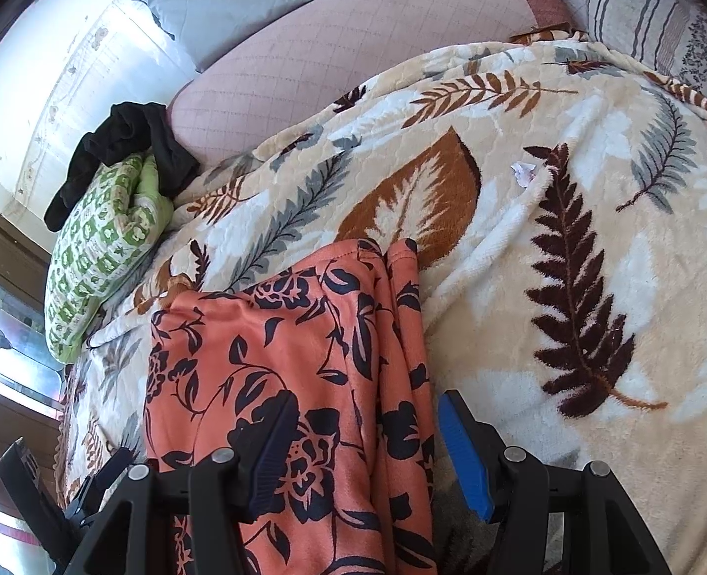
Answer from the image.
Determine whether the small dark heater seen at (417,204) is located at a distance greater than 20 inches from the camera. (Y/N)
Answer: not visible
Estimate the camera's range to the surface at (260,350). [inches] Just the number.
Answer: 7.3
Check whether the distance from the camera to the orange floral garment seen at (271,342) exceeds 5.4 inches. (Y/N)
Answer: Y
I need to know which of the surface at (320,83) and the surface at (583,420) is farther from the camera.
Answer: surface at (320,83)
